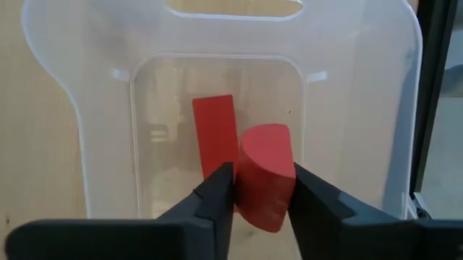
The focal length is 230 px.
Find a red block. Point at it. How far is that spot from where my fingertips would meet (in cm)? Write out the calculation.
Where the fingertips would meet: at (255, 172), depth ≈ 11.0 cm
Red block: at (265, 174), depth ≈ 8.4 cm
Ahead = object depth - fingertip depth = 8.4 - 11.0 = -2.6 cm
Right of the fingertips ≈ 0.1 cm
Down from the fingertips ≈ -0.4 cm
Distance = sqrt(ahead^2 + right^2 + down^2) = sqrt((-2.6)^2 + 0.1^2 + (-0.4)^2) = 2.6 cm
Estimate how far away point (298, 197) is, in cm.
8.0
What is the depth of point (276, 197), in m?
0.09
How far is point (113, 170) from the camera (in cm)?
16.4
